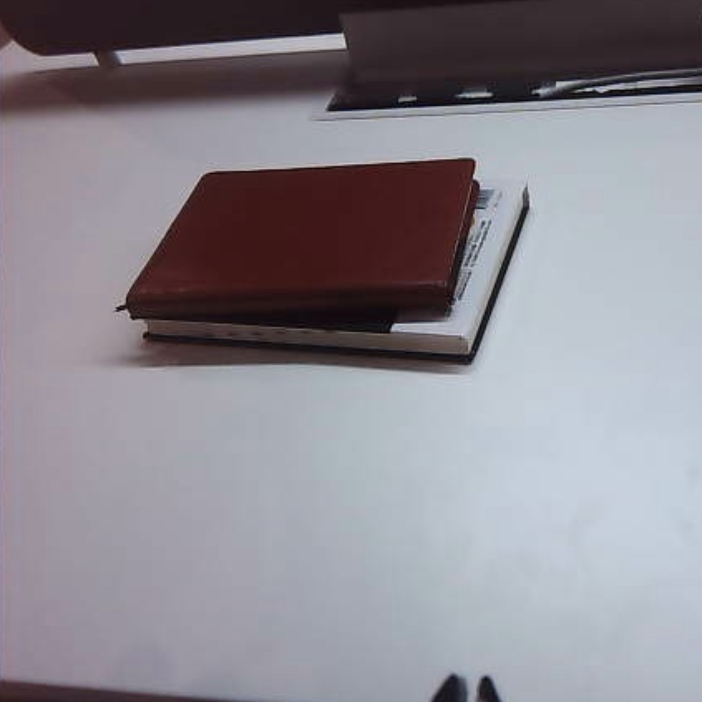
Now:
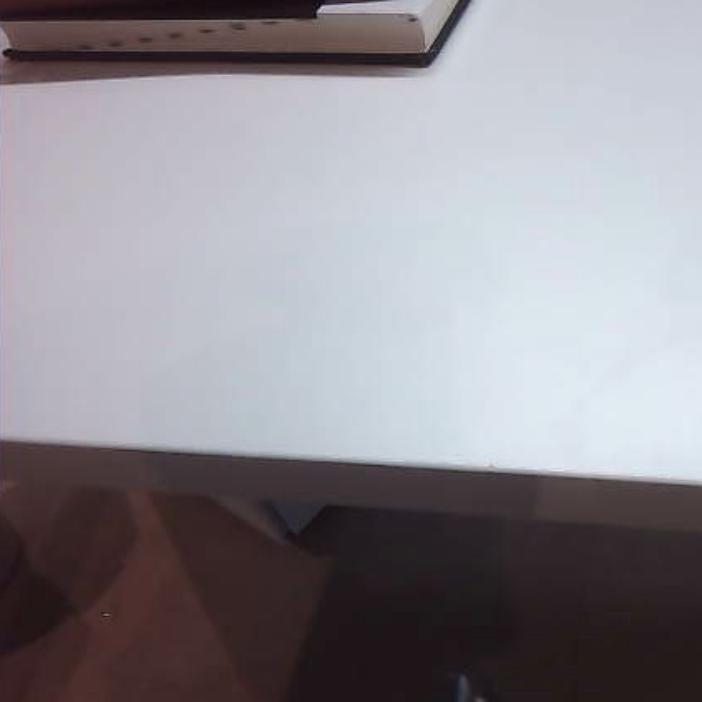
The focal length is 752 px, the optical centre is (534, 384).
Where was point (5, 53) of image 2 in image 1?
[144, 336]
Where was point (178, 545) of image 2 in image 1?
hidden
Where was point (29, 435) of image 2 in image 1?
[232, 698]
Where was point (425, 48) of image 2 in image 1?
[468, 350]
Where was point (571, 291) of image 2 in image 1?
[580, 580]
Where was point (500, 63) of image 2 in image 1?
[521, 363]
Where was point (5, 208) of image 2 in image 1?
[175, 495]
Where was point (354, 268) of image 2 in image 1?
[432, 556]
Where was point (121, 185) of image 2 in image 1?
[258, 475]
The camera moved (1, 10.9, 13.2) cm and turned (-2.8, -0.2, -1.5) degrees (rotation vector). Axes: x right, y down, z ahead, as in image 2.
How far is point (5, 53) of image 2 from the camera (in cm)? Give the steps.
Same point in image 1: (144, 336)
Lens distortion: small
Without the rotation = (144, 336) rotated by (2.8, 0.2, 1.5) degrees = (147, 289)
Parallax in y = 289 - 53 = 236 px
Pixels from centre = 289 - 384 = -95 px
Depth = (focal length * move down - pixels from centre * move ahead) / parallax = (752 * 10.9 - (-95) * 13.2) / 236 = (8196.8 - (-1254)) / 236 = 9450.8 / 236 = 40.0 cm
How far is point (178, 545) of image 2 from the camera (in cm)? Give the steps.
Same point in image 1: hidden, so can't triangulate
Depth ≈ 108.2 cm
